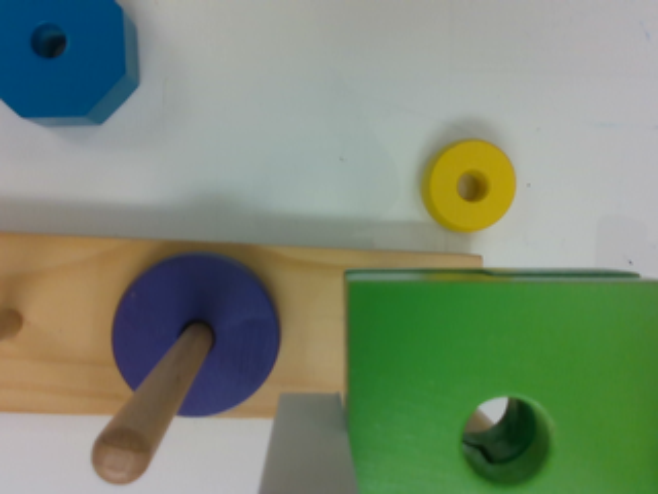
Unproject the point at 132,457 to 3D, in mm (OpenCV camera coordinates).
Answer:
(-45, 48, 144)

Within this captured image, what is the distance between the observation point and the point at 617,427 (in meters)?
0.11

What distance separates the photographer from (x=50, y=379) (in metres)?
0.30

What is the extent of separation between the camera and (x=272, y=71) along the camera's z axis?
1.059ft

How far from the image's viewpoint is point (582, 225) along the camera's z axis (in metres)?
0.34

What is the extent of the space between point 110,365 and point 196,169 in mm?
104

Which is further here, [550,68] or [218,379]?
[550,68]

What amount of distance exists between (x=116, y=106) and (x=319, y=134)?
4.01 inches

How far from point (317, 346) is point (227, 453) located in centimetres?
7.7

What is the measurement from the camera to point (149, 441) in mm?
149

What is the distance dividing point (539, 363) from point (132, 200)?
10.09 inches

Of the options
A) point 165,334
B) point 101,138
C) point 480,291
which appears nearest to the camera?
point 480,291

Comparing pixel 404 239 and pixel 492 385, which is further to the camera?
pixel 404 239

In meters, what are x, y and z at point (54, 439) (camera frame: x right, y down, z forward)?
(-0.140, 0.098, 0.323)

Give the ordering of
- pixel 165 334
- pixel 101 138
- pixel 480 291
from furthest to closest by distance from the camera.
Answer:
pixel 101 138
pixel 165 334
pixel 480 291

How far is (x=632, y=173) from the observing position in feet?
1.11

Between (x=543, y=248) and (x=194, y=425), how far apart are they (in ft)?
0.67

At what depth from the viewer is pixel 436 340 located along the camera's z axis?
108 millimetres

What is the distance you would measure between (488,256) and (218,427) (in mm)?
167

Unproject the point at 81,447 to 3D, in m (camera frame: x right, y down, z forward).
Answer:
(-0.127, 0.103, 0.324)

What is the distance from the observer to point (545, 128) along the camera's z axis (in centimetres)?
33.4

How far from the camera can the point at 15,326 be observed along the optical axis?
0.29 meters
